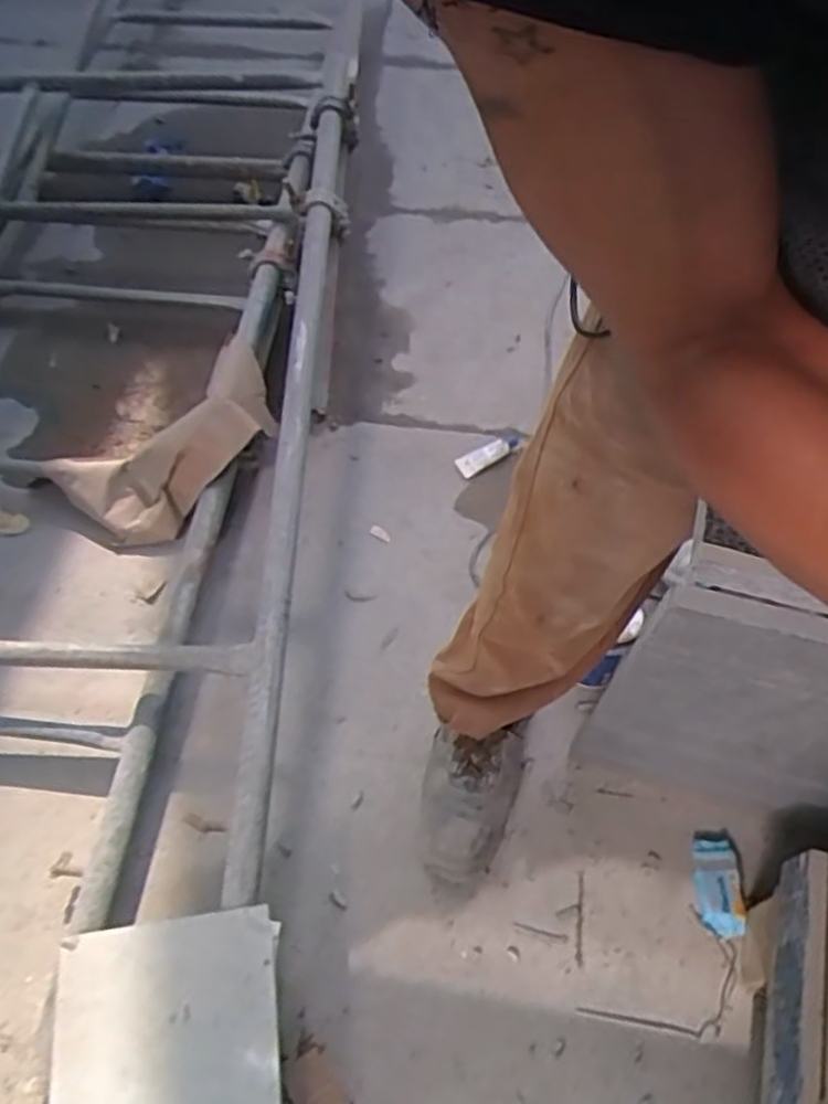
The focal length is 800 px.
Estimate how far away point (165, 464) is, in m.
1.223
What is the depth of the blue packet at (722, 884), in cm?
99.3
